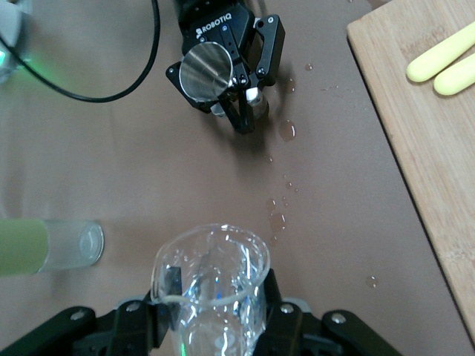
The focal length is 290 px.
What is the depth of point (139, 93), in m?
0.446
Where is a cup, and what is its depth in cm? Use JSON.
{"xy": [210, 271], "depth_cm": 16.2}
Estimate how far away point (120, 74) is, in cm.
47.3
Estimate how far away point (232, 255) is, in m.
0.172
